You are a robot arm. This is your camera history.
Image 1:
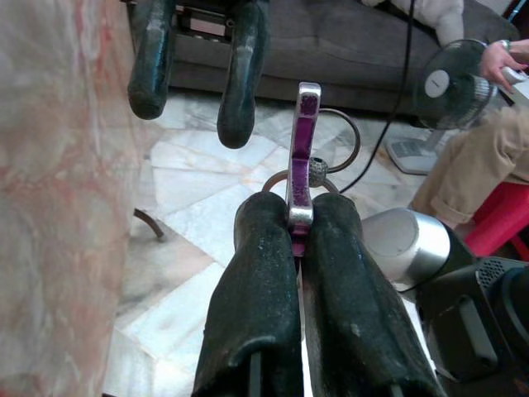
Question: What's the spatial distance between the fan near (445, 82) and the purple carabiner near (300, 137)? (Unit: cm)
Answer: 135.4

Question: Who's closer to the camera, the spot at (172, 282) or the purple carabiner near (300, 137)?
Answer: purple carabiner near (300, 137)

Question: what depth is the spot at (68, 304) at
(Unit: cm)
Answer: 40.2

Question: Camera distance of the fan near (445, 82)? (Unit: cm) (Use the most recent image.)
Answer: 121.4

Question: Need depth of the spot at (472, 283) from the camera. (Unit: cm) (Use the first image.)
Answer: 25.3

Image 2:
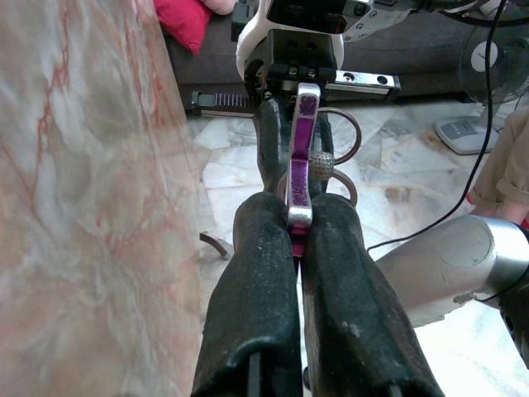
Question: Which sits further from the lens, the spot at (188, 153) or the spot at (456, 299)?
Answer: spot at (188, 153)

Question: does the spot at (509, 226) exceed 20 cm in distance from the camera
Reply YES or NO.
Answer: YES

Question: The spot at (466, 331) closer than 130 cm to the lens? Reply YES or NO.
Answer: YES

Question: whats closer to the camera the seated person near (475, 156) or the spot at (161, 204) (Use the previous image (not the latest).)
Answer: seated person near (475, 156)

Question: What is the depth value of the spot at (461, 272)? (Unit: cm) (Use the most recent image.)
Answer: 32.9

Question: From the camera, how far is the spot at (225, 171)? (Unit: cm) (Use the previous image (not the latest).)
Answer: 120.6

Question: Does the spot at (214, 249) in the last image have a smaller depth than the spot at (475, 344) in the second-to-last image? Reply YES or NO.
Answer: NO

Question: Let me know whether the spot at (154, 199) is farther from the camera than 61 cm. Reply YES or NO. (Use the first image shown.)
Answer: YES

